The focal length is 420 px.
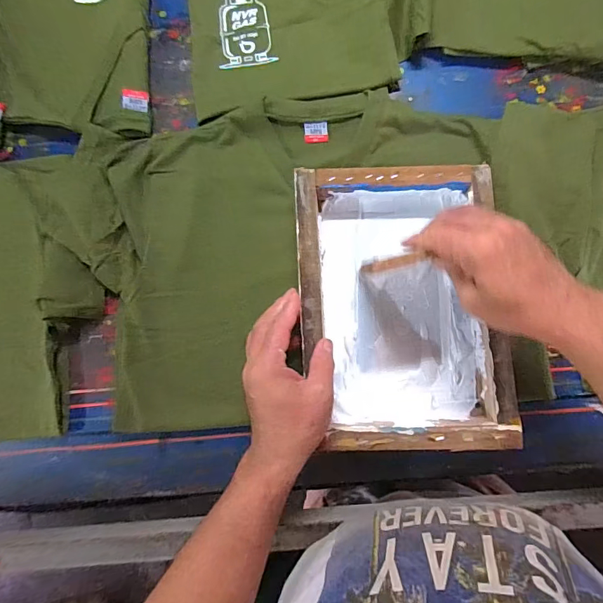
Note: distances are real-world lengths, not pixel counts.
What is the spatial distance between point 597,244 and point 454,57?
296 mm

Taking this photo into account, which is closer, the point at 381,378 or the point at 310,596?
the point at 310,596

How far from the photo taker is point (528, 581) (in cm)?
29.8

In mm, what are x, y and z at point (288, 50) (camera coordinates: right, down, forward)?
(-16, -327, 522)

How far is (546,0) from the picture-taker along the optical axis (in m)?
0.476

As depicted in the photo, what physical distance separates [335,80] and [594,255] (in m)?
0.377

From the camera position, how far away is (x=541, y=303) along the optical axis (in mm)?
318

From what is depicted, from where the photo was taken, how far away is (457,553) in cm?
33.2

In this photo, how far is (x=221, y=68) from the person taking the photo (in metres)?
0.526

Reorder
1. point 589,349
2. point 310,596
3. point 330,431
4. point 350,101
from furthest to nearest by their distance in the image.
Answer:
point 350,101, point 330,431, point 310,596, point 589,349

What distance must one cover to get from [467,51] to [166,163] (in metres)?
0.406

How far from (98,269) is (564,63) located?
0.623 m

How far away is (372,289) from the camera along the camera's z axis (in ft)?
1.608

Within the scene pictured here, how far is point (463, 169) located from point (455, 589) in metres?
0.388

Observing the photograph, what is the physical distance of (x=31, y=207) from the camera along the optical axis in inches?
20.64

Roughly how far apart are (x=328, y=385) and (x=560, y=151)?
38.0 centimetres

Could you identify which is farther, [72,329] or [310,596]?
[72,329]

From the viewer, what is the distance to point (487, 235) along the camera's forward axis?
327mm

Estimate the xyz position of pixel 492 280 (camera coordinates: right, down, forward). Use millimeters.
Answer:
(156, -18, 327)

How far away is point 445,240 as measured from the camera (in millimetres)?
349

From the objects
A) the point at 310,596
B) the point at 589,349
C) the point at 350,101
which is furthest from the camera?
the point at 350,101

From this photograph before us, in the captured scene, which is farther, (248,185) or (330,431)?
(248,185)

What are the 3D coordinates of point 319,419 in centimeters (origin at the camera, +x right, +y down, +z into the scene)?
(1.9, 10.7, 39.5)
